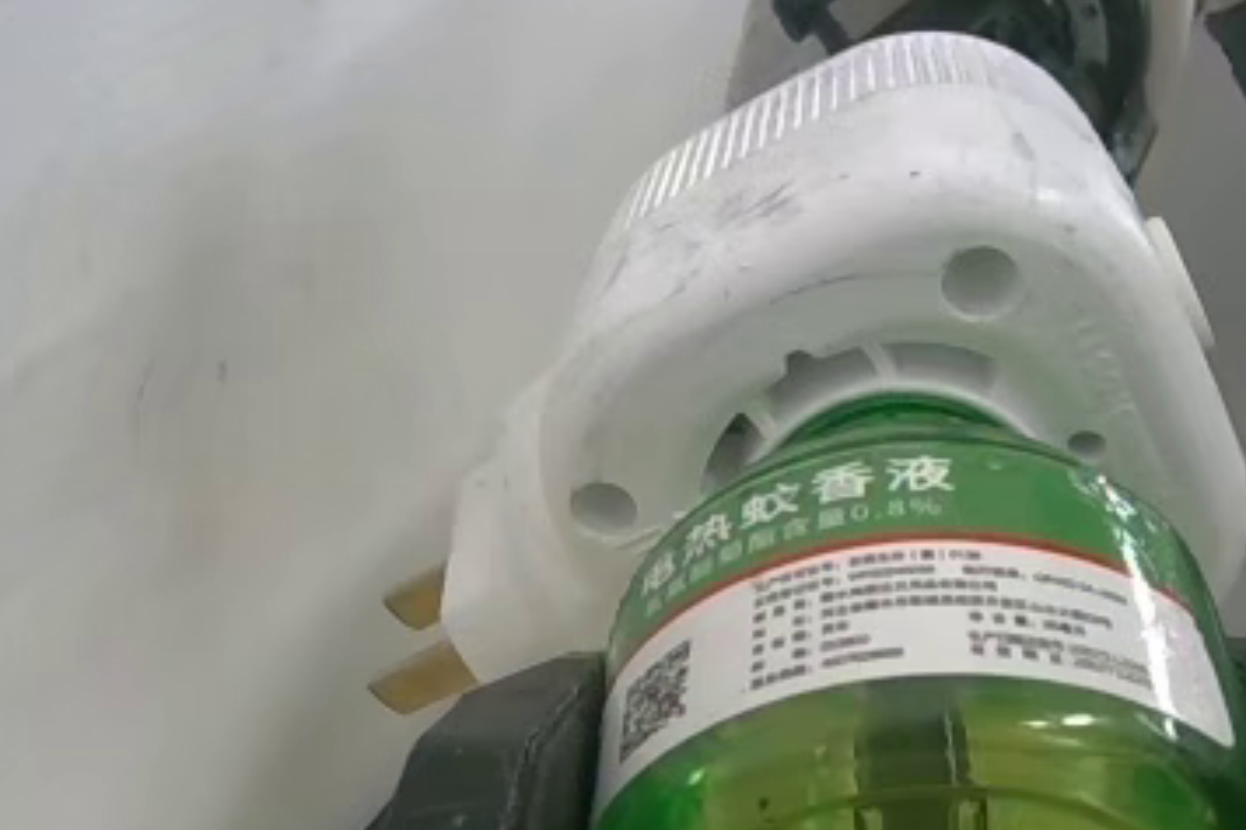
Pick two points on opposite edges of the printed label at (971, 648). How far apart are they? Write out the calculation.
Physical size ≈ 3.5 cm
Endpoints: (613, 683), (1198, 627)
Size in the image = √((1198 - 613)² + (683 - 627)²) = 588 px
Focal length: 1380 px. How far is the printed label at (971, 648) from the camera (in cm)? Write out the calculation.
Depth = focal length × physical size / size in the image = 1380 × 3.5 / 588 = 8.2 cm
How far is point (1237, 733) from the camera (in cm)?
7.7
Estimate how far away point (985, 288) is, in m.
0.11
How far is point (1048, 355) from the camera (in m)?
0.11
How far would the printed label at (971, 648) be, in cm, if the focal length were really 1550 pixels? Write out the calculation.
Depth = focal length × physical size / size in the image = 1550 × 3.5 / 588 = 9.2 cm
